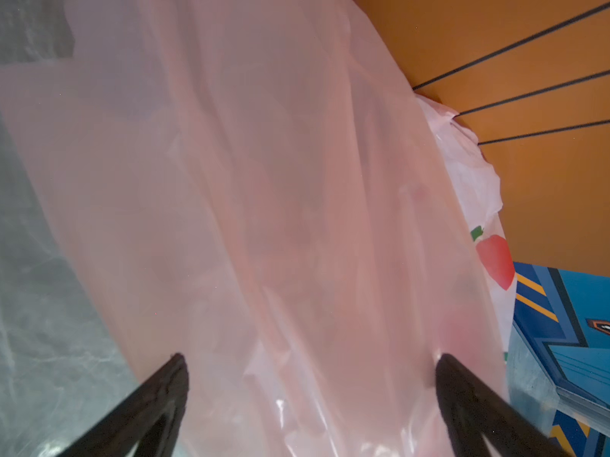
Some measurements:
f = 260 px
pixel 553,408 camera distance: 58.7 cm
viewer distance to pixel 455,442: 8.3 cm
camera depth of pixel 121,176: 15.1 cm
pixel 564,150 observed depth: 19.5 cm
